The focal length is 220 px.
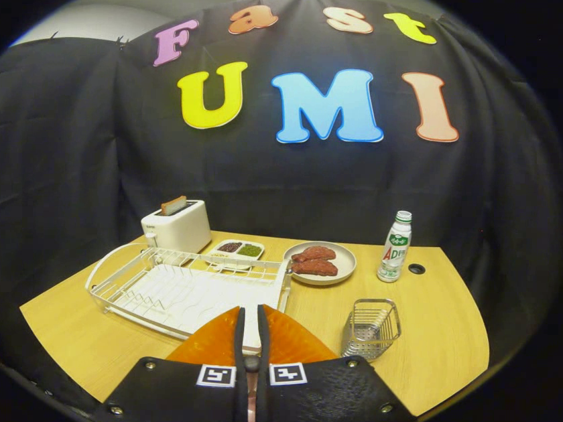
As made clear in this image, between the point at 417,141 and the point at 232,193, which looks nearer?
the point at 417,141

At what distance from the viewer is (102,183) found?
2.676 ft

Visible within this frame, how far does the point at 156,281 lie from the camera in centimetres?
48.1

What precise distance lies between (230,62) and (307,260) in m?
0.877

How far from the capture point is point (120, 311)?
0.326m

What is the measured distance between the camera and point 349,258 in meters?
0.593

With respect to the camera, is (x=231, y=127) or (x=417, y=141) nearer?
(x=417, y=141)

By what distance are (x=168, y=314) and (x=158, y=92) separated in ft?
3.384

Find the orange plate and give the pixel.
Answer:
(287, 342)

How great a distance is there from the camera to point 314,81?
0.625 meters

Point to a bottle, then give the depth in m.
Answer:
(395, 246), 0.461 m

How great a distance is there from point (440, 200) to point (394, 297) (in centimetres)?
44.2

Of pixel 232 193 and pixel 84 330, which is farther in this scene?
pixel 232 193

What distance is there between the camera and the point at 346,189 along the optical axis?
2.328 feet

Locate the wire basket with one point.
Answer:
(370, 328)

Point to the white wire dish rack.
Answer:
(183, 289)

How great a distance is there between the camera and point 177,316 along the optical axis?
36.7cm

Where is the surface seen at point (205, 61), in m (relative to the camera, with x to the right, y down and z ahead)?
(-0.288, -0.739, 0.678)

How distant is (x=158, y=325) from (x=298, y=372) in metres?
0.367

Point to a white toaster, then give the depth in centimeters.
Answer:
(176, 226), 56.5 centimeters

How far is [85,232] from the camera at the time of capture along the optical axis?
0.742m

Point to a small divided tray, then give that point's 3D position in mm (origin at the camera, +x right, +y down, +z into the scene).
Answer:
[237,250], at (-134, 142, 660)

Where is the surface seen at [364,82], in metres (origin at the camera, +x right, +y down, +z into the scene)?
(0.295, -0.495, 0.578)
